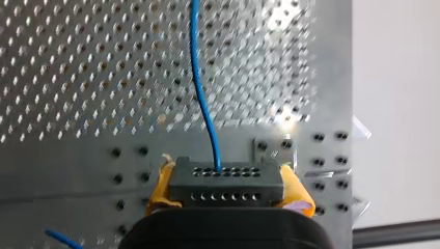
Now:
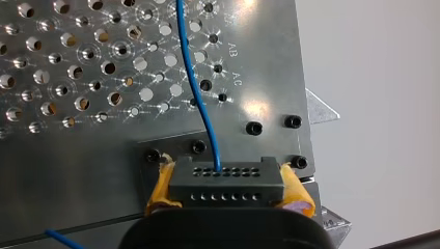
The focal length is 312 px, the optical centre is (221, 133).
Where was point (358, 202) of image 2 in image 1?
[375, 191]
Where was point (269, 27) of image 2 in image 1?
[334, 81]
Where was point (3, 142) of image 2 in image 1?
[188, 131]
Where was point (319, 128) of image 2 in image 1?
[356, 141]
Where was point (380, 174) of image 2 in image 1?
[391, 175]
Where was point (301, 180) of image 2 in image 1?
[342, 171]
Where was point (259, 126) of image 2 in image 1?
[323, 136]
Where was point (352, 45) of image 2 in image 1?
[382, 93]
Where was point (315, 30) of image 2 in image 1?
[361, 83]
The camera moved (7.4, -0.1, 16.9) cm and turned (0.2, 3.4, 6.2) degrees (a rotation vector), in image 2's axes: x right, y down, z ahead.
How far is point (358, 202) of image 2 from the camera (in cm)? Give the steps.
Same point in image 1: (375, 191)
Lens distortion: small
Without the rotation = (375, 191) rotated by (-0.2, -3.4, -6.2) degrees = (358, 175)
Shift in y = 175 - 202 = -27 px
Pixels from centre = 175 - 133 = 42 px
Depth = (focal length · move down - pixels from centre · move ahead) / shift = (312 · (-0.1) - 42 · 16.9) / (-27) = (-31.2 - 709.8) / (-27) = -741 / (-27) = 27.4 cm
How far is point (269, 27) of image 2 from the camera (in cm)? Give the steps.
Same point in image 1: (334, 81)
Lens distortion: small
Without the rotation = (334, 81) rotated by (-0.2, -3.4, -6.2) degrees = (307, 72)
Shift in y = 72 - 27 = 45 px
Pixels from centre = 72 - 133 = -61 px
Depth = (focal length · move down - pixels from centre · move ahead) / shift = (312 · (-0.1) - (-61) · 16.9) / 45 = (-31.2 - (-1030.9)) / 45 = 999.7 / 45 = 22.2 cm
